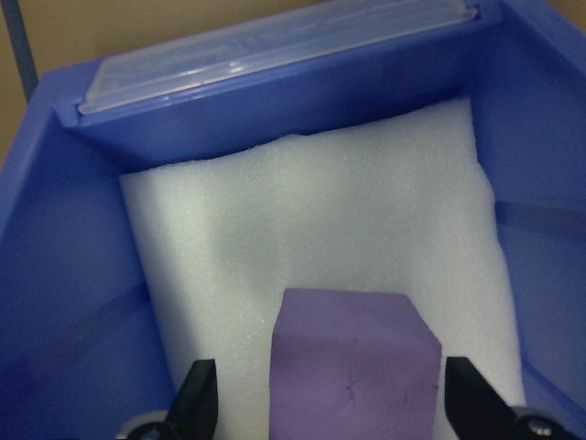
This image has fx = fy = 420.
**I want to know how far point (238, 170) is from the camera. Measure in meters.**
0.202 m

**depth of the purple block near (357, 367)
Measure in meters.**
0.148 m

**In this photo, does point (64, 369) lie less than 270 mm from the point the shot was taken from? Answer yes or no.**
yes

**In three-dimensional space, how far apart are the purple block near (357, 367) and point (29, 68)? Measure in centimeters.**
22.4 cm

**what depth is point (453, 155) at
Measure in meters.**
0.197 m

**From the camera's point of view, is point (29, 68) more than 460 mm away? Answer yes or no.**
no

